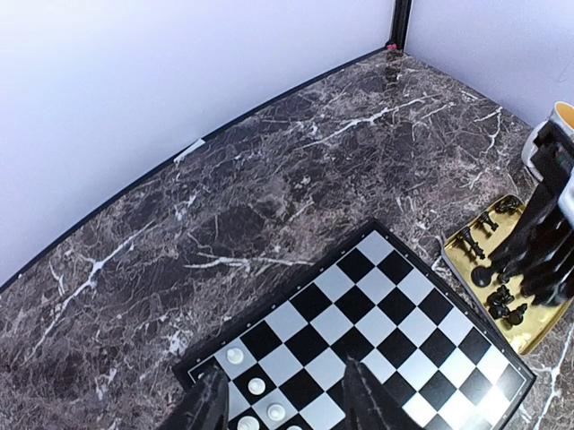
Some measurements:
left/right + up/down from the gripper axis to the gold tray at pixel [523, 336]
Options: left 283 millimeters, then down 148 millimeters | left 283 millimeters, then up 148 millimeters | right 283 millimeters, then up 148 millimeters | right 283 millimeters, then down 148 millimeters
right 283 millimeters, then down 148 millimeters
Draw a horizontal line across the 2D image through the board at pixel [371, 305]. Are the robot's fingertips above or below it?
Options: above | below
below
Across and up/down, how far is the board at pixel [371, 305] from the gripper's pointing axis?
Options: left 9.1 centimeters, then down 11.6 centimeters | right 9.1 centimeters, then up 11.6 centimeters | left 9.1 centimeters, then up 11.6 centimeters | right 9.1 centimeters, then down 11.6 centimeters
right 9.1 centimeters, then down 11.6 centimeters
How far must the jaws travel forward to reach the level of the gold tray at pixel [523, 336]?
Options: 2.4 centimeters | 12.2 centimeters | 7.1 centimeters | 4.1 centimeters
12.2 centimeters
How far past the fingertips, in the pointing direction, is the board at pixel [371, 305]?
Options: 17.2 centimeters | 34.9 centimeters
17.2 centimeters
